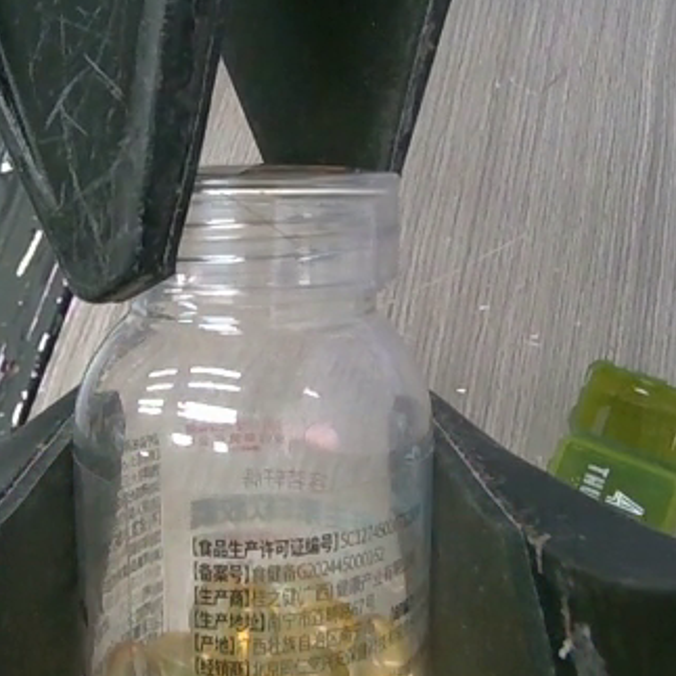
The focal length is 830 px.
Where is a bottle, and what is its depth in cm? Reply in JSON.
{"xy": [252, 417], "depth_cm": 9.6}
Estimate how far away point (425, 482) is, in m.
0.110
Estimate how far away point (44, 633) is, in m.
0.104
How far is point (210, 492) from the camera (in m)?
0.095
